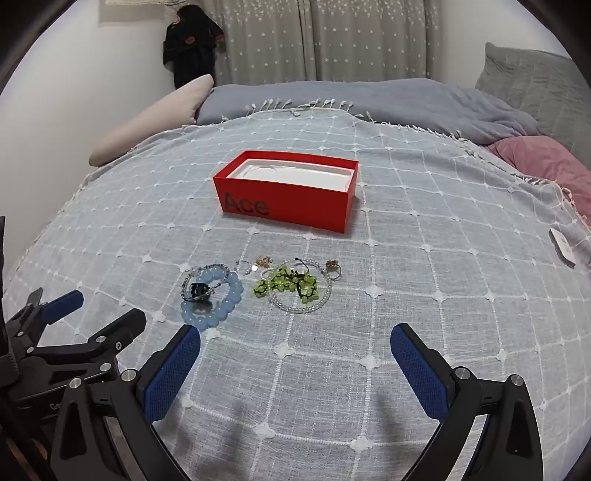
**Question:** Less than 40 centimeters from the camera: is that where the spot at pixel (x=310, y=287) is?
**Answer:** Yes.

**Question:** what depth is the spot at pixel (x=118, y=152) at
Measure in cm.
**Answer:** Approximately 66.1 centimeters.

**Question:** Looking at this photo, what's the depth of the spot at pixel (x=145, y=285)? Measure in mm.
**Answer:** I'd say 237 millimeters.

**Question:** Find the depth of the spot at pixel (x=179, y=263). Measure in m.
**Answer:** It's about 0.257 meters away.

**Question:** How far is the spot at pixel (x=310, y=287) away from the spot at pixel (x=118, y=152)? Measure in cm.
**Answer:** Around 101.5 centimeters, point to point.

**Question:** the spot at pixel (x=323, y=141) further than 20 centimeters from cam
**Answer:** Yes.

